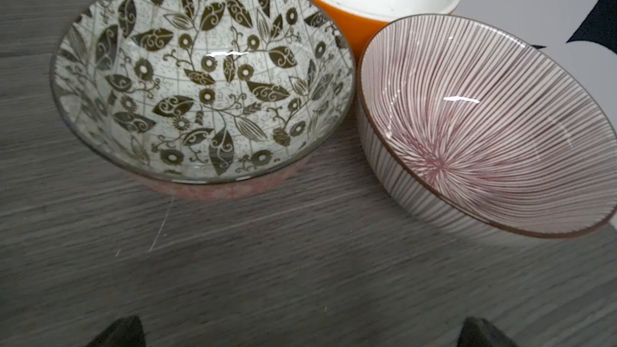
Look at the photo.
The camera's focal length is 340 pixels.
Someone wants to drag the black-and-white floral bowl at x=205, y=78 to the pinkish striped bowl at x=484, y=125. Do they drag it right or left in the picture? Answer: right
With this view, which vertical direction should the gripper go to avoid bumping into the pinkish striped bowl at x=484, y=125? Answer: down
